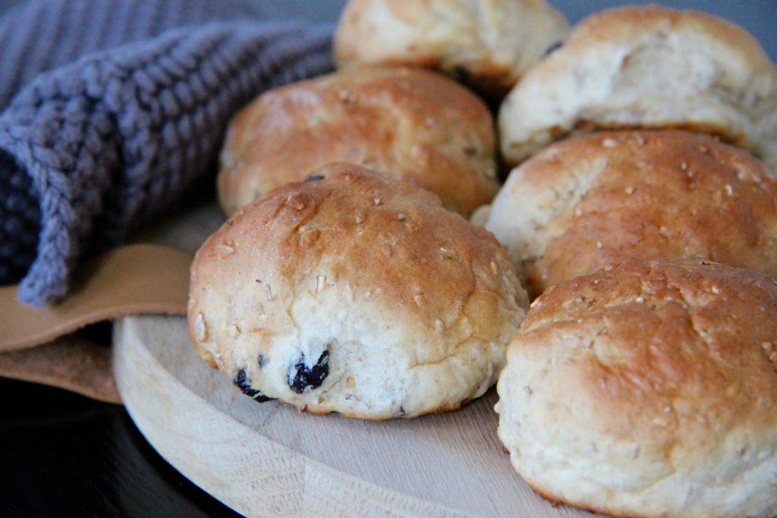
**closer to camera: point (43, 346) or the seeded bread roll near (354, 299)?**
The seeded bread roll near (354, 299).

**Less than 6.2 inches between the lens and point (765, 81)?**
No.

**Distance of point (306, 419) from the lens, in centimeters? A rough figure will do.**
Approx. 32 centimeters.

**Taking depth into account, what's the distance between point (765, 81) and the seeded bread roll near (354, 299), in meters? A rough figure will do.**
Approx. 0.16 meters.

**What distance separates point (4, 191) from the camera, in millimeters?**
Approx. 368 millimeters.

